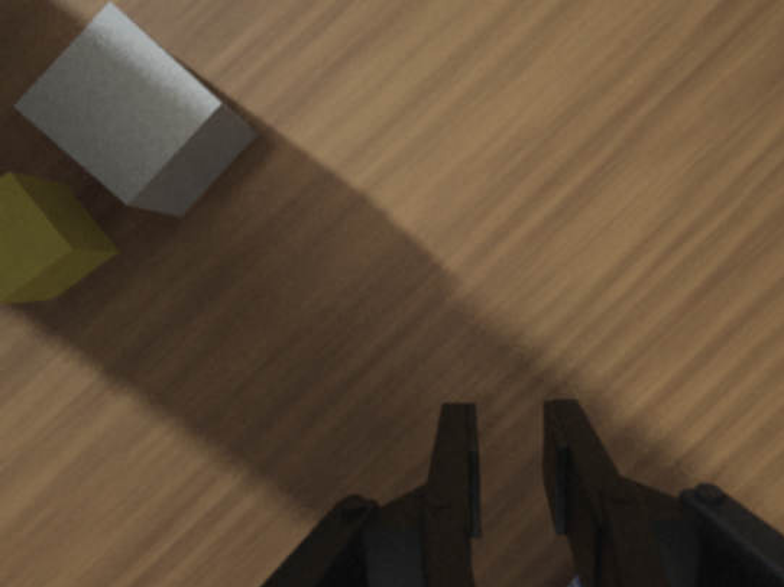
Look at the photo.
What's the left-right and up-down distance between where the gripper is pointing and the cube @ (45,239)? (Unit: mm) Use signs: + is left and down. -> [117, -49]
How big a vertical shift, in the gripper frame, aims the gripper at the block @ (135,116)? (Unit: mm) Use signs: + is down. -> -79
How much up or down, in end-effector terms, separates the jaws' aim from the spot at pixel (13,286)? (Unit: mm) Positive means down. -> -38
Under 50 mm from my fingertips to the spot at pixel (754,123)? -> no
